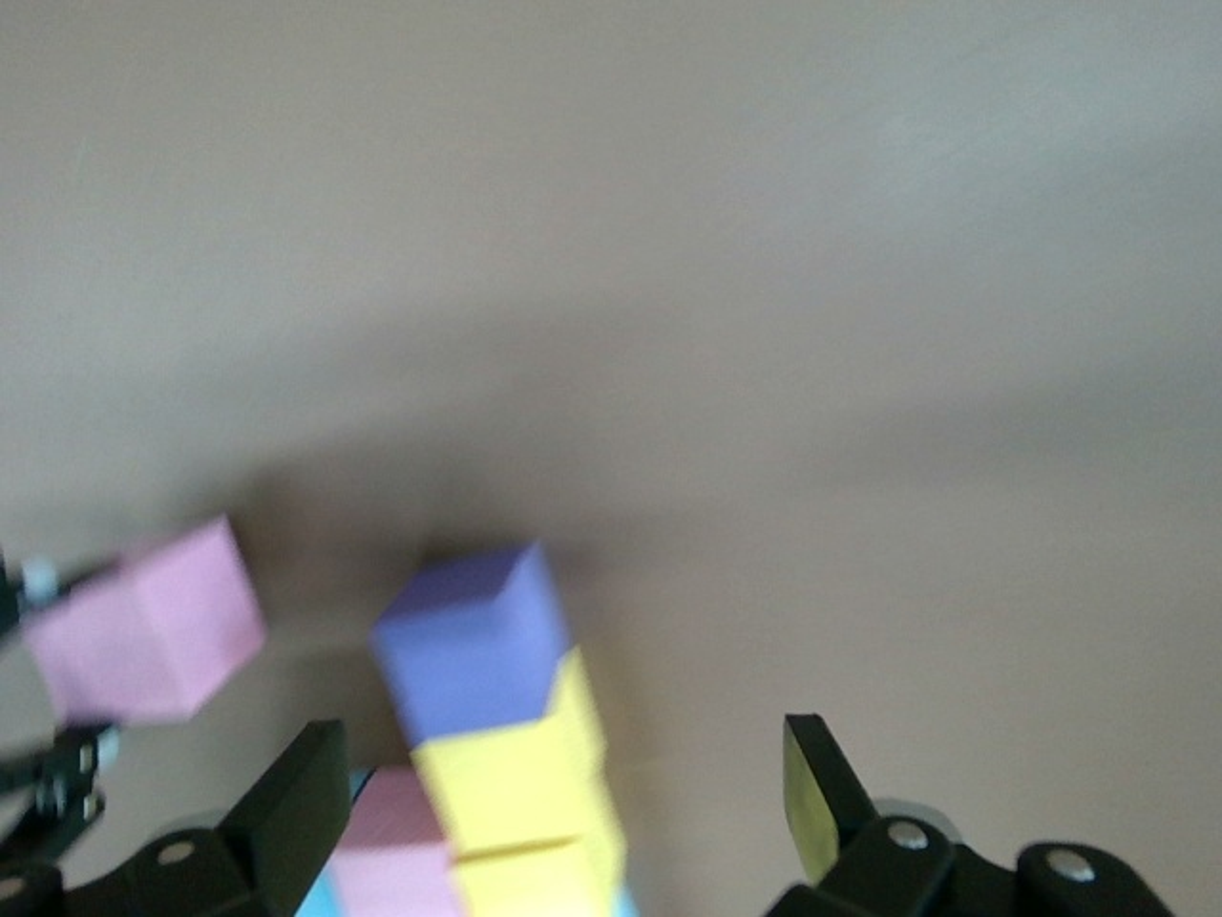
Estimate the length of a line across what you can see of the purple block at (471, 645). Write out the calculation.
Physical size ≈ 7.8 cm
Edges: (449, 564), (494, 726)
Size in the image = √((494 - 449)² + (726 - 564)²) = 168 px
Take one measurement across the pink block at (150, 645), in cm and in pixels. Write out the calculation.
Physical size ≈ 7.4 cm
Edges: (119, 563), (179, 720)
Size in the image = √((179 - 119)² + (720 - 563)²) = 168 px
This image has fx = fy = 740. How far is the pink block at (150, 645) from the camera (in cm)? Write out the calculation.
Distance from the camera = focal length × physical size / size in the image = 740 × 7.4 / 168 = 32.6 cm
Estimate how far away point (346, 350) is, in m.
0.340
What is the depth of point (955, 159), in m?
0.296
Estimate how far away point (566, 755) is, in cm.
34.1
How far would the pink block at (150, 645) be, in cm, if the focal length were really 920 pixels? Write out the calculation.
Distance from the camera = focal length × physical size / size in the image = 920 × 7.4 / 168 = 40.5 cm
